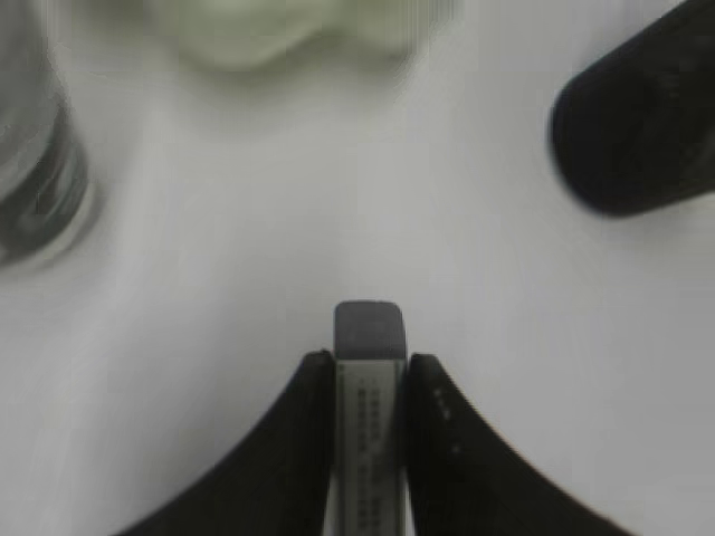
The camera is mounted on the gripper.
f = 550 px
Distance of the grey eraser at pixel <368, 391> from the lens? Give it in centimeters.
10.5 centimeters
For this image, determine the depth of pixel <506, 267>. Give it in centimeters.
27.6 centimeters
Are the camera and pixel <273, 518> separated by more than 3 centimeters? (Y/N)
Y
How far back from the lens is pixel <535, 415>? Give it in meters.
0.266 meters
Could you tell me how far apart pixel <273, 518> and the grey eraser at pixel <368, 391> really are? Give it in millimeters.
43 millimeters
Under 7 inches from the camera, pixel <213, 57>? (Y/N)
N
